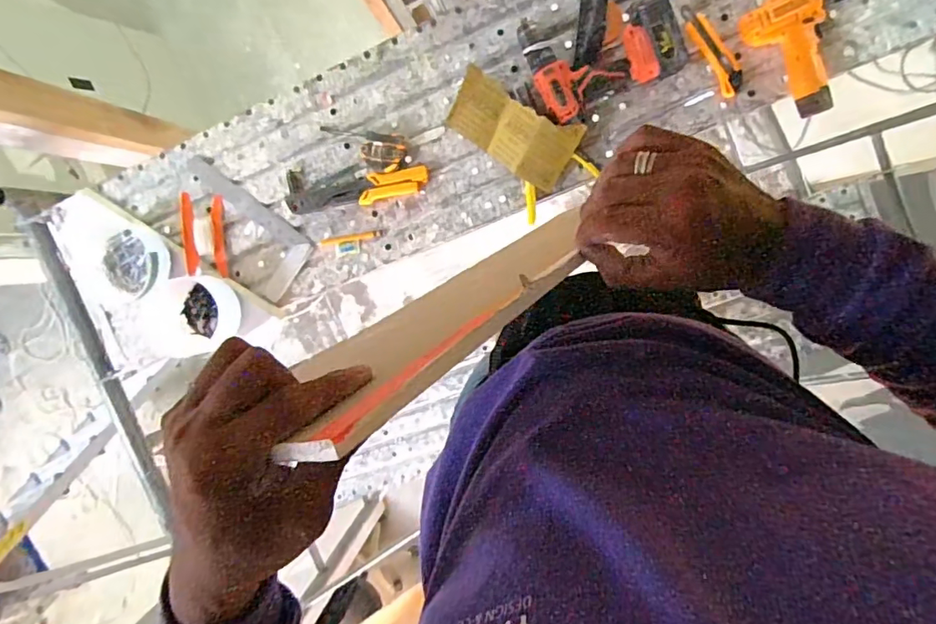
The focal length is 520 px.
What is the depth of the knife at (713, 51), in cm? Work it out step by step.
Opposite edges: (688, 12), (736, 96)
True span parallel to the image plane ≈ 16.7 cm
Span in the image = √((736 − 688)² + (96 − 12)²) = 97 px
Depth = focal length × true span / span in the image = 520 × 16.7 / 97 = 89.5 cm
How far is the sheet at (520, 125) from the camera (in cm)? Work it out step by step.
Opposite edges: (454, 98), (573, 162)
True span parallel to the image plane ≈ 24.5 cm
Span in the image = √((573 − 454)² + (162 − 98)²) = 135 px
Depth = focal length × true span / span in the image = 520 × 24.5 / 135 = 94.4 cm
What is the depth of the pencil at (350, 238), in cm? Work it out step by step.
Opposite edges: (319, 244), (382, 233)
True span parallel to the image plane ≈ 12.6 cm
Span in the image = √((382 − 319)² + (244 − 233)²) = 64 px
Depth = focal length × true span / span in the image = 520 × 12.6 / 64 = 102.4 cm
